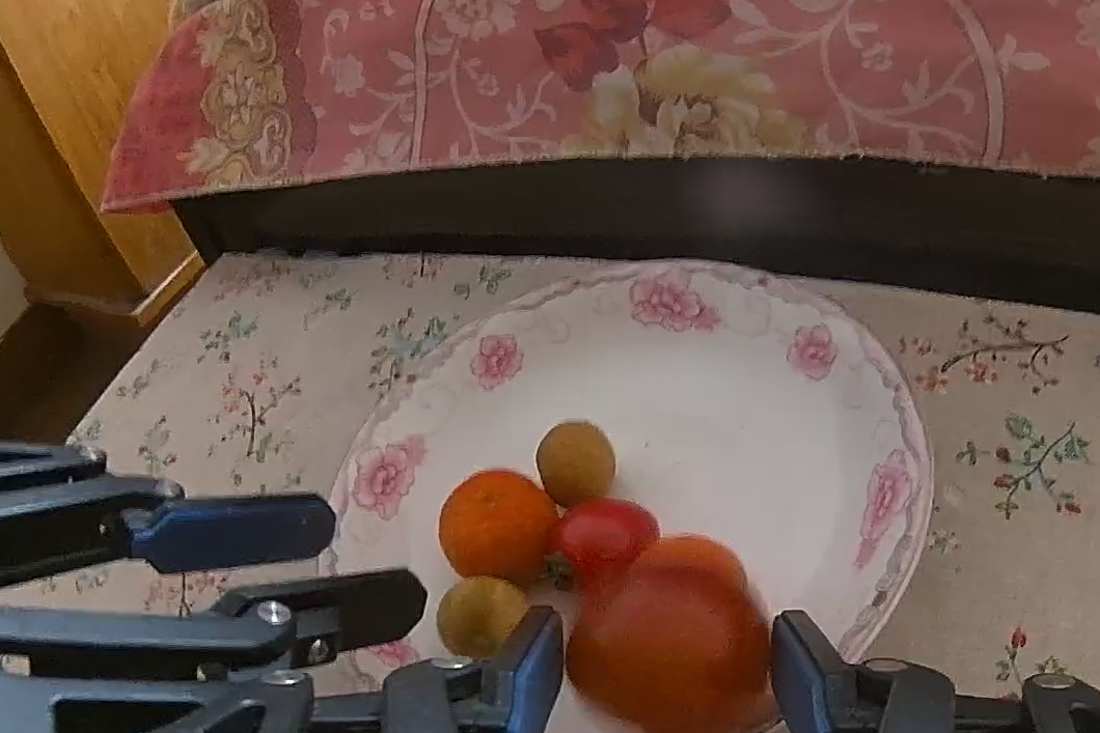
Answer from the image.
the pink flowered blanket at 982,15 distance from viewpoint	21 centimeters
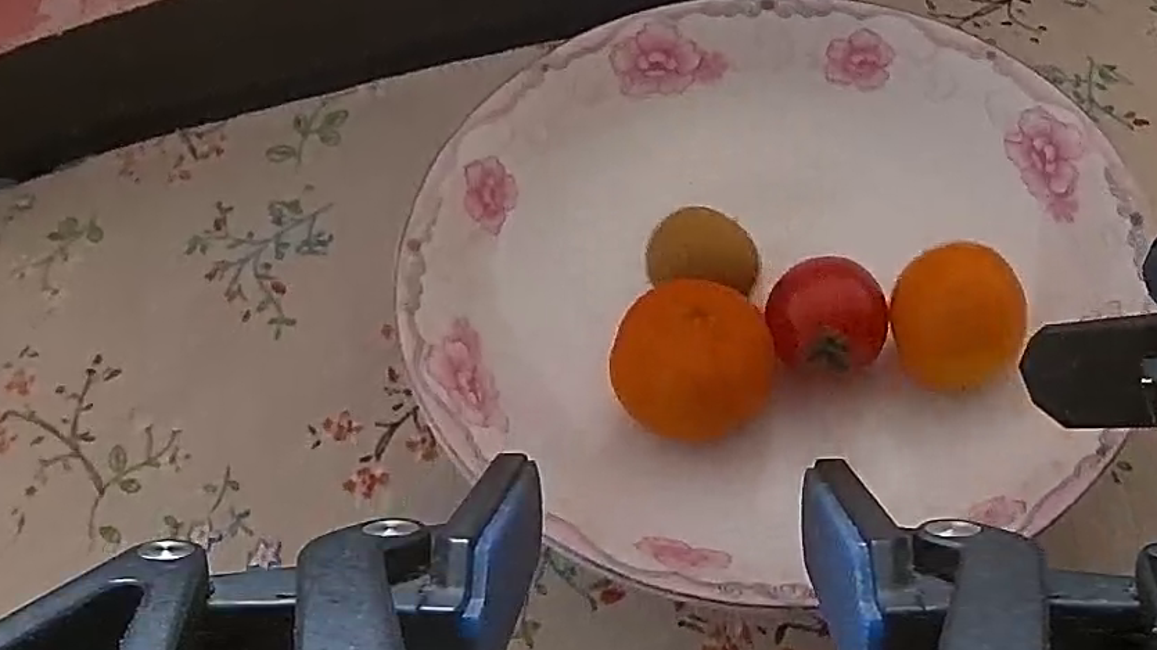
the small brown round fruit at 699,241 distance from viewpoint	24 centimeters
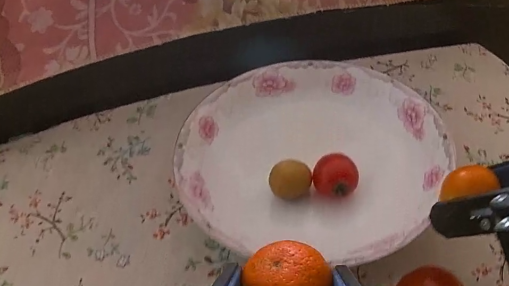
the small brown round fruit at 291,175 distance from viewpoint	24 centimeters
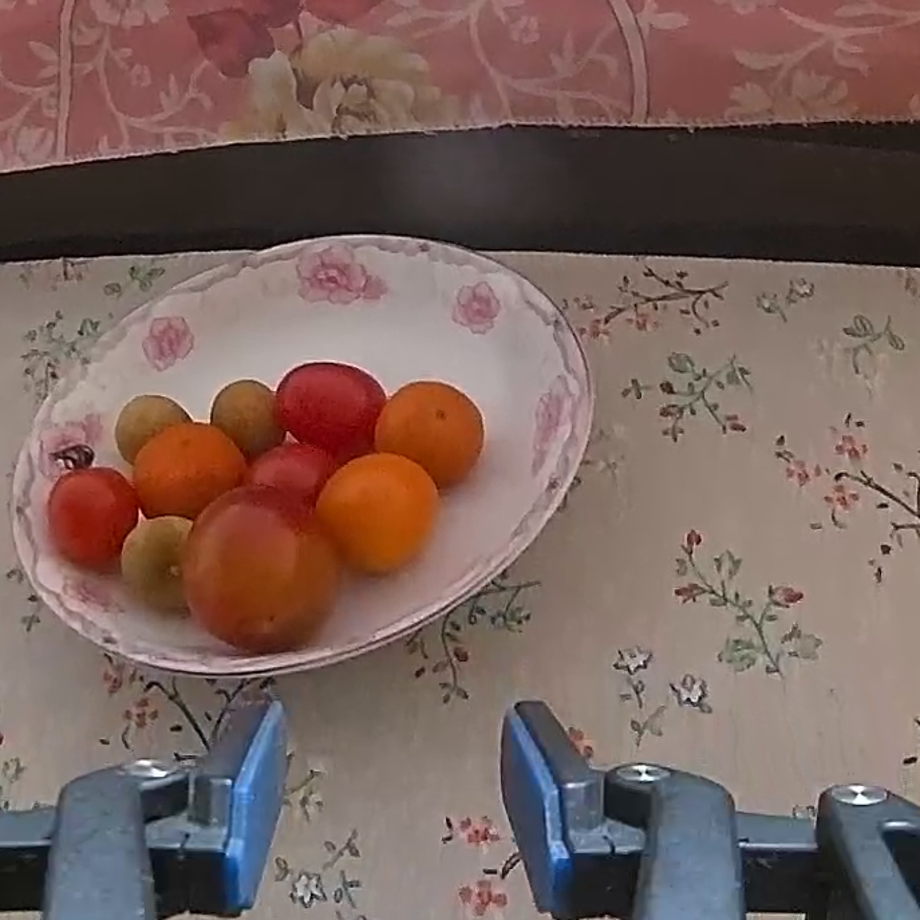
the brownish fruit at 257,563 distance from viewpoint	25 centimeters
